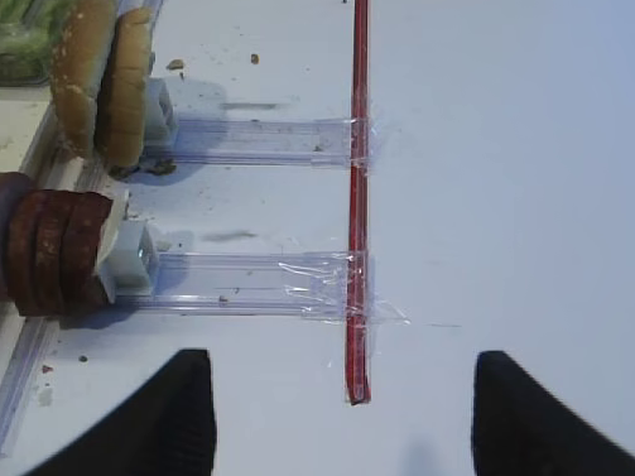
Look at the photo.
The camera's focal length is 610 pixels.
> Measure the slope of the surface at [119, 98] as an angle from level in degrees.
about 58°
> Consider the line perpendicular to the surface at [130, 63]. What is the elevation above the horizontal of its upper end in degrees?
about 57°
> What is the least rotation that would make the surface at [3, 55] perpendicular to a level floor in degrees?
about 17°
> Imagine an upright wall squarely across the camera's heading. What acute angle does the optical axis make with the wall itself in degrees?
about 36°
